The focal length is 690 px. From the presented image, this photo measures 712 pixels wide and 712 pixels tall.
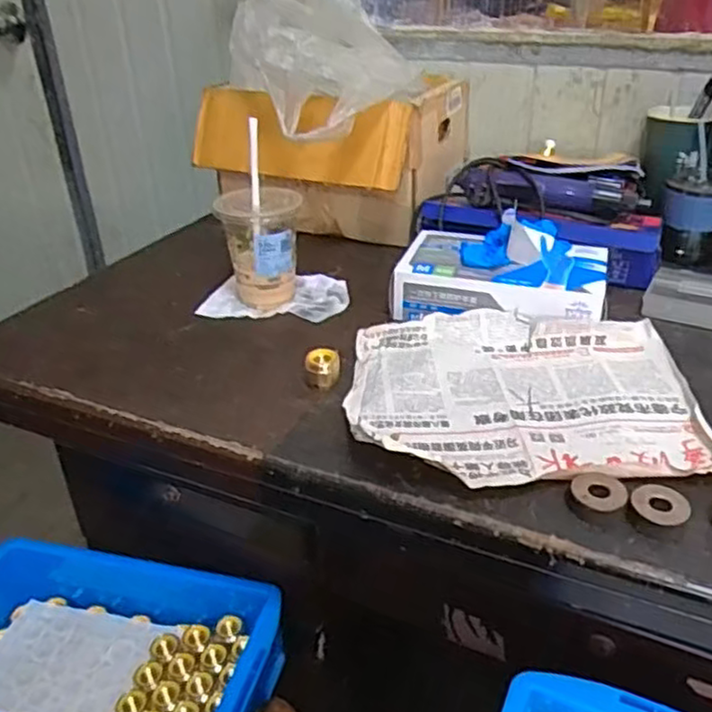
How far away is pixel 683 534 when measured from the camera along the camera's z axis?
486 millimetres

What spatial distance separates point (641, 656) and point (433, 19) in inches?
34.94

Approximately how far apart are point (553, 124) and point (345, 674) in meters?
0.79

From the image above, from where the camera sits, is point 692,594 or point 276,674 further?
point 276,674

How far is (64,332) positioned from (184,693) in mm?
421

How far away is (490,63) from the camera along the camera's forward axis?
3.244ft

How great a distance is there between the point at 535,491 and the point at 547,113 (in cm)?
67.0

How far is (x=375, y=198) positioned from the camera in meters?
0.92

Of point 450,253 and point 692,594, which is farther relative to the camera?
point 450,253

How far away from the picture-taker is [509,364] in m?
0.68

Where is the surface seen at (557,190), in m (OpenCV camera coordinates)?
(0.249, -0.204, 0.840)

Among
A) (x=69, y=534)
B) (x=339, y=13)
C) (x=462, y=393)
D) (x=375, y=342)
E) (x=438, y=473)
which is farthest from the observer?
(x=339, y=13)

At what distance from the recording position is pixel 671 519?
0.48m

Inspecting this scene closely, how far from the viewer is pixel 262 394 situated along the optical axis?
65.6 centimetres

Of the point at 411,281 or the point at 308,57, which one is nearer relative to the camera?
the point at 411,281

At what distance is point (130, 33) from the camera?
121.3 cm

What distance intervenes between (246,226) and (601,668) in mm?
561

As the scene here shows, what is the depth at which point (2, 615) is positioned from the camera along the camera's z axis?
2.428 ft

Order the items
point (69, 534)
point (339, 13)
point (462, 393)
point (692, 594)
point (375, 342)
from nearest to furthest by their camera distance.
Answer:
point (692, 594) → point (462, 393) → point (375, 342) → point (69, 534) → point (339, 13)

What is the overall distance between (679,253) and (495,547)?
22.45 inches

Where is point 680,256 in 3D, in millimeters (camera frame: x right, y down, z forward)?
(422, -129, 885)

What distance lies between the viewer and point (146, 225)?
1.42 m

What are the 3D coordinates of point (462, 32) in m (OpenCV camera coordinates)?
(0.156, -0.472, 0.999)
